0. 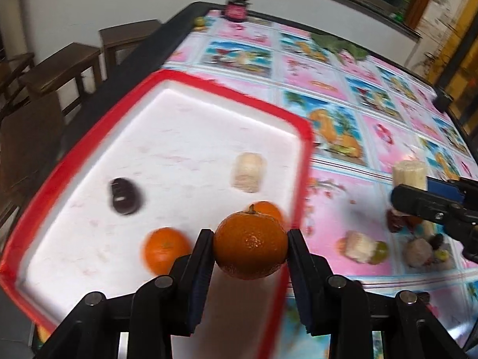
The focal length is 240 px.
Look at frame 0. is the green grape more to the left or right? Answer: Right.
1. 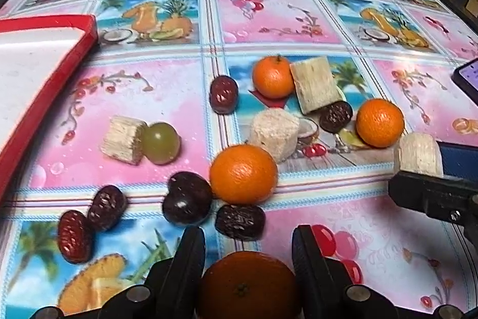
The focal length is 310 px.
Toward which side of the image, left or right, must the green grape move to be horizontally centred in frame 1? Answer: Right.
